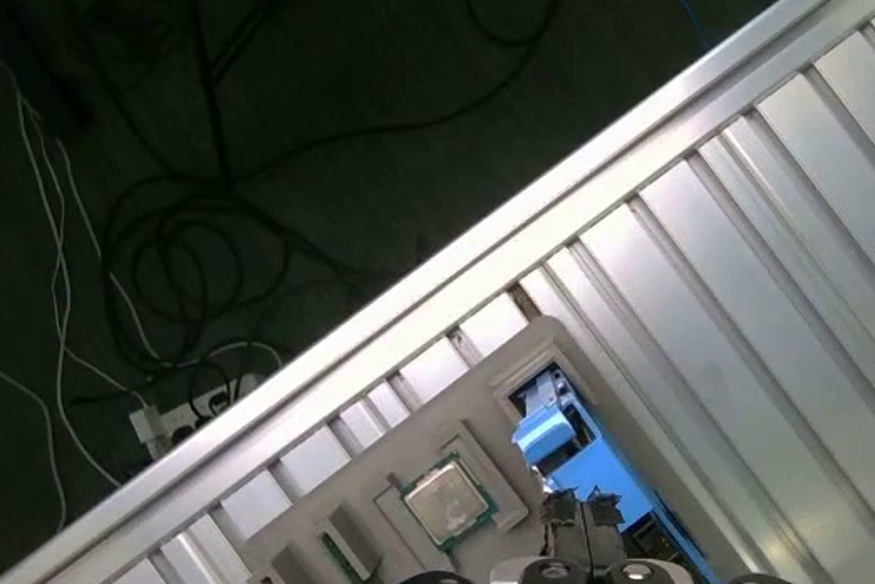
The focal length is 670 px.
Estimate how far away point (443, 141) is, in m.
1.16
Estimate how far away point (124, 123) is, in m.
1.16
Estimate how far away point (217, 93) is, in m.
1.16
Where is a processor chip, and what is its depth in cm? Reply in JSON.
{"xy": [446, 500], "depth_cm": 32.7}
